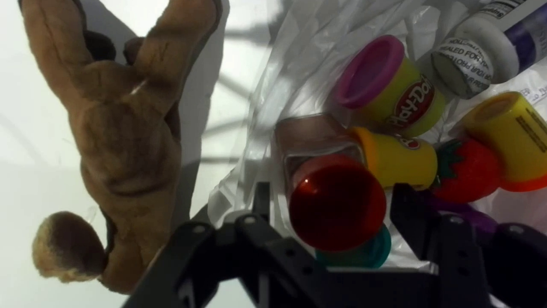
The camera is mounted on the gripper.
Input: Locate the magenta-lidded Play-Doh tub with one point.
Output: (393, 89)
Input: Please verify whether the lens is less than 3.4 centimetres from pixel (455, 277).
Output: no
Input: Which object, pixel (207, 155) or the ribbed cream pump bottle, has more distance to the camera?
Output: not in the image
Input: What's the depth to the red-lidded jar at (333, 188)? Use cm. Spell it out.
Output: fourteen centimetres
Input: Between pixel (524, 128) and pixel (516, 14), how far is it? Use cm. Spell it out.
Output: seven centimetres
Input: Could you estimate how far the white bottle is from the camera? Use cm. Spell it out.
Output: eighteen centimetres
